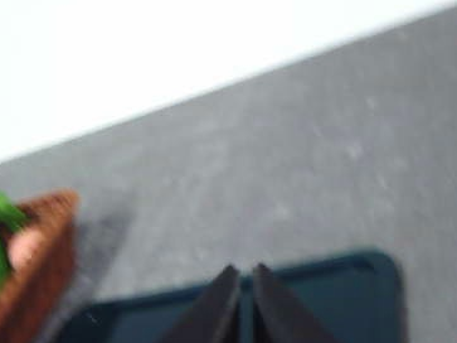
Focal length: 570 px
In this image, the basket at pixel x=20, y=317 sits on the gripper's left.
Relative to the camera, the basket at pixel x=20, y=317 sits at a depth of 17 inches.
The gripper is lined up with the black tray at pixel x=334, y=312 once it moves 2 inches right and 6 inches down.
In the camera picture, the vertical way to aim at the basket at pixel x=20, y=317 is down.
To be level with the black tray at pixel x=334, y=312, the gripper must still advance 7 inches.
